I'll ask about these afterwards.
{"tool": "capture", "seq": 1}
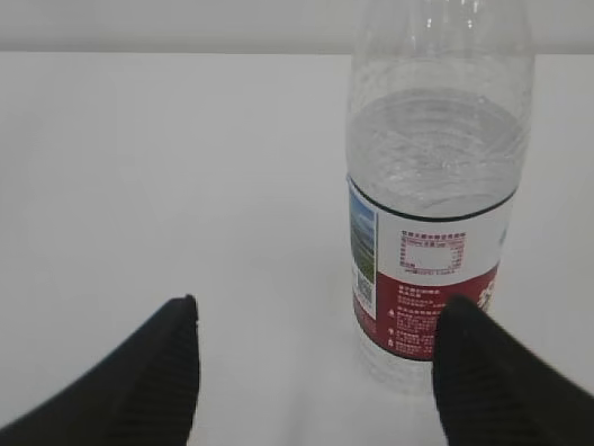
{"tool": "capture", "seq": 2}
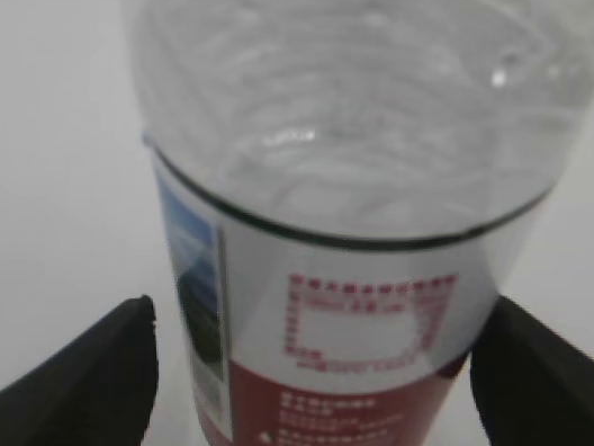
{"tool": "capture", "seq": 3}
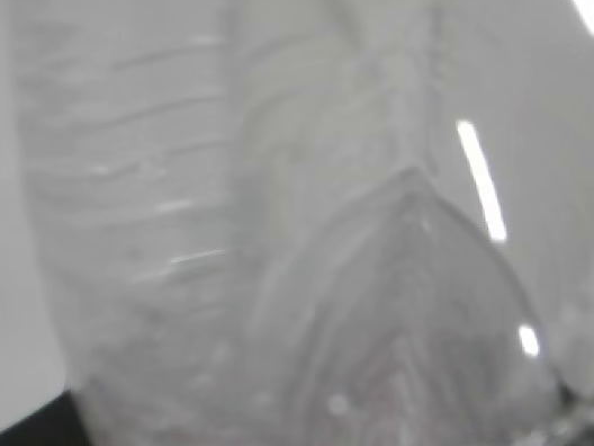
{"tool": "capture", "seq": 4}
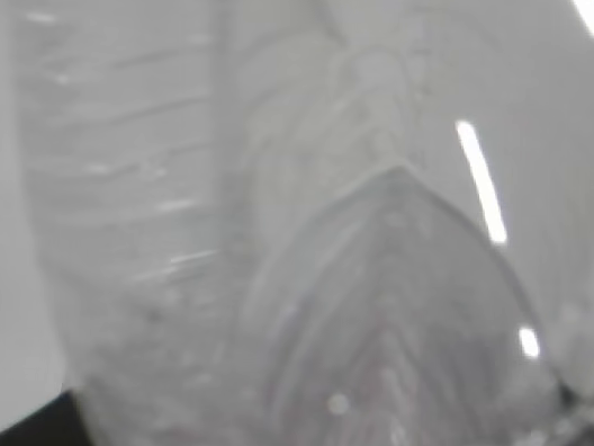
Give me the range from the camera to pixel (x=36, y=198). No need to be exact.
407 mm
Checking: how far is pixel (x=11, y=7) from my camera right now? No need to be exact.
381 mm
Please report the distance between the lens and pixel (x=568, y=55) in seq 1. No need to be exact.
463 mm
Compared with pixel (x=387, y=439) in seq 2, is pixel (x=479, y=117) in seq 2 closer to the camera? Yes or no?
No
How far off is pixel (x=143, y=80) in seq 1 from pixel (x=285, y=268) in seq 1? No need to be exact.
262 mm
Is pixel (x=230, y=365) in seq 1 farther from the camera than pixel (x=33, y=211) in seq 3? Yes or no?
No
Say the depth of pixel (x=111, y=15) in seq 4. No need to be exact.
416 mm
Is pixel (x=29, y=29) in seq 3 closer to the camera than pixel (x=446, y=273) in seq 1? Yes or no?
No
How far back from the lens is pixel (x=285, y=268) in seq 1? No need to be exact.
333 mm
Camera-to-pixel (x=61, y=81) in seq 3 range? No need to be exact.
424 mm
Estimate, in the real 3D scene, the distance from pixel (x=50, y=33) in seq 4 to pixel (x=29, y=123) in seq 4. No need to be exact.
67 mm
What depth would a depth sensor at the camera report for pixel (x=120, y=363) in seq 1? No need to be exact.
92 mm
